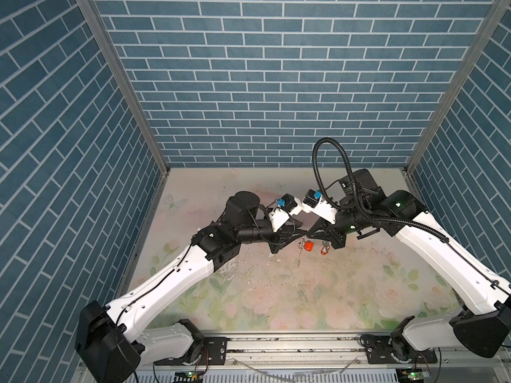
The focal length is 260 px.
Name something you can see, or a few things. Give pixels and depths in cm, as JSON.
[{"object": "key with red tag", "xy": [325, 250], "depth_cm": 95.7}, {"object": "aluminium base rail", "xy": [242, 351], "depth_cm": 76.6}, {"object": "black corrugated cable hose", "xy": [376, 219], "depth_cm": 50.3}, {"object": "white slotted cable duct", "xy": [211, 380], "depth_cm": 71.3}]
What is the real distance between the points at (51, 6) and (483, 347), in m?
1.169
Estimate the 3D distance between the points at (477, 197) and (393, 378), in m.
0.622
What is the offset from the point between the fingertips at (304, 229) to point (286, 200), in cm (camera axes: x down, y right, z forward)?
-8.1, -5.1, -10.3
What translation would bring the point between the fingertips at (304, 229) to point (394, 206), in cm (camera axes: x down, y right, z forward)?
-7.2, 15.1, -19.7
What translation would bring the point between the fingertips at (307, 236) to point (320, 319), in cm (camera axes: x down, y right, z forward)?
28.5, 5.5, 12.4
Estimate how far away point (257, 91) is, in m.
0.970
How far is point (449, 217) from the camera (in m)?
1.001
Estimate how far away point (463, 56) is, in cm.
87.5
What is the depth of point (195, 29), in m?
0.807
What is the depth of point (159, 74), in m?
0.918
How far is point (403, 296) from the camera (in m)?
0.861
